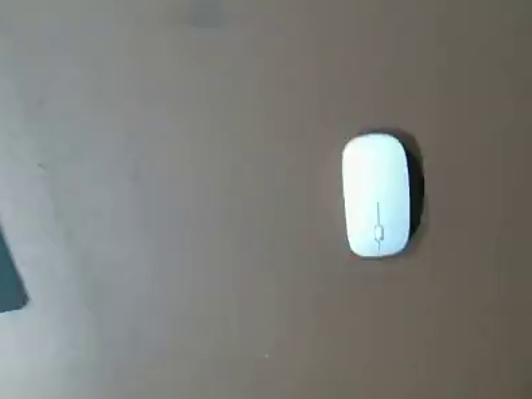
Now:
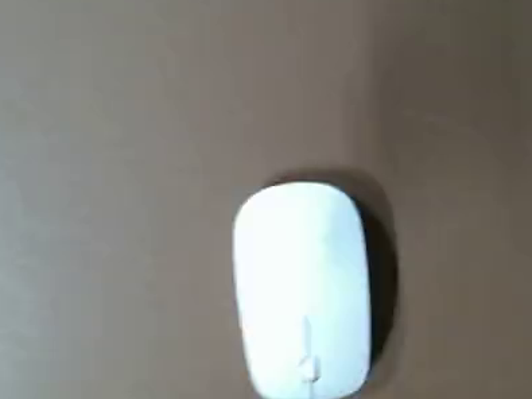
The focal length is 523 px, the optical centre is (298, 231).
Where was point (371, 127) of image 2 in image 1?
[412, 109]
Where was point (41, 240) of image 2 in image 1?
[242, 164]
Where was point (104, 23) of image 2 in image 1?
[285, 57]
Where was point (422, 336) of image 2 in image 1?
[437, 223]
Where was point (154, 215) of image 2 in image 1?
[300, 152]
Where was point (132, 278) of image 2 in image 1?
[286, 186]
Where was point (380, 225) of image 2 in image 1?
[416, 161]
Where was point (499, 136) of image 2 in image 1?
[478, 114]
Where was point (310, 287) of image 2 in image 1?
[380, 188]
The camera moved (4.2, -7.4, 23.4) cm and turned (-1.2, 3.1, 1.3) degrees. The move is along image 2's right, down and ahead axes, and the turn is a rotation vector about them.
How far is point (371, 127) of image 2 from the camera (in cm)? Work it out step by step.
Same point in image 1: (412, 109)
Lens distortion: small
Without the rotation = (412, 109) rotated by (1.2, -3.1, -1.3) degrees = (380, 96)
Shift in y = 96 - 127 = -31 px
Pixels from centre = 96 - 231 = -135 px
Depth = (focal length · move down - pixels from centre · move ahead) / shift = (523 · (-7.4) - (-135) · 23.4) / (-31) = (-3870.2 - (-3159)) / (-31) = -711.2 / (-31) = 22.9 cm
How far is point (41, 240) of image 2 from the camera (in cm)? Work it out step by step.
Same point in image 1: (242, 164)
Lens distortion: small
Without the rotation = (242, 164) rotated by (1.2, -3.1, -1.3) degrees = (211, 154)
Shift in x = 211 - 41 = 170 px
Pixels from centre = 211 - 298 = -87 px
Depth = (focal length · move right - pixels from centre · move ahead) / shift = (523 · 4.2 - (-87) · 23.4) / 170 = (2196.6 - (-2035.8)) / 170 = 4232.4 / 170 = 24.9 cm
